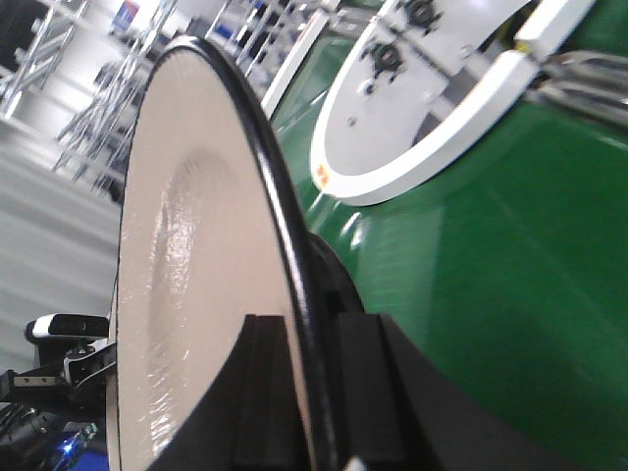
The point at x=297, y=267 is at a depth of 11 centimeters.
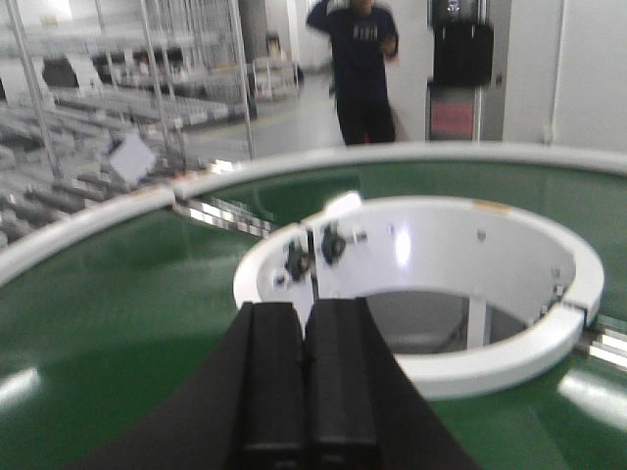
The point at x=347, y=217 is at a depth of 109 centimeters.
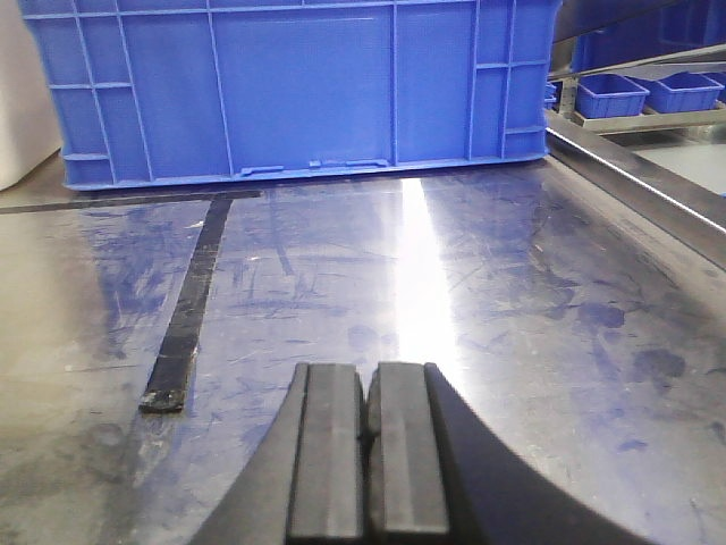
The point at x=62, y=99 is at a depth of 43 centimeters.
